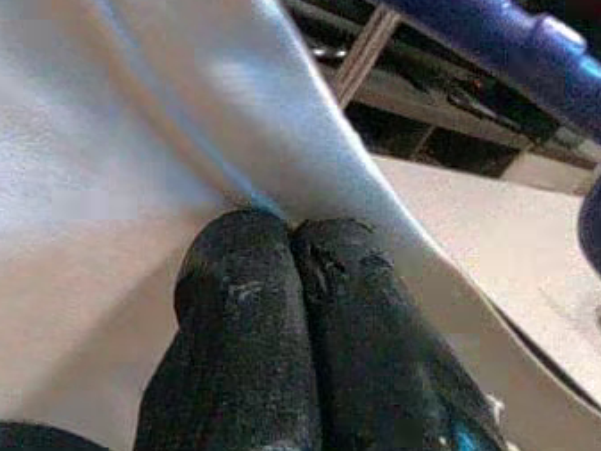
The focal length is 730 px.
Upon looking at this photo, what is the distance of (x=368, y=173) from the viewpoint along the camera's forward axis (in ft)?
0.313

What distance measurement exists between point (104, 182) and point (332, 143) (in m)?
0.031

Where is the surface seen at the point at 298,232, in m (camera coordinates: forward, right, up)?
(0.087, 0.000, -0.001)

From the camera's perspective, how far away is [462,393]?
2.60 inches

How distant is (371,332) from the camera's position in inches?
2.74

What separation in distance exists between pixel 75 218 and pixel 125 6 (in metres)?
0.030

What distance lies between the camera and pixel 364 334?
70mm

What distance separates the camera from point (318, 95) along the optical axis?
8.7cm

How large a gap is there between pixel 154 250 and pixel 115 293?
0.010 m

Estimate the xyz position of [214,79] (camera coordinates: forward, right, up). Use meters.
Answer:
(0.087, -0.011, 0.018)

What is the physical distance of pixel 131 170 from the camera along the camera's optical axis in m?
0.094

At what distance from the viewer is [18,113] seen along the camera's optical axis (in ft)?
0.287

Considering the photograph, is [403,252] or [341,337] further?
[403,252]

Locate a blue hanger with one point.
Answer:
(457, 6)

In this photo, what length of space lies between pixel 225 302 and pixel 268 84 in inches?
1.19

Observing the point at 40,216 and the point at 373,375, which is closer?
the point at 373,375

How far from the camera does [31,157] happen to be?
0.298 ft
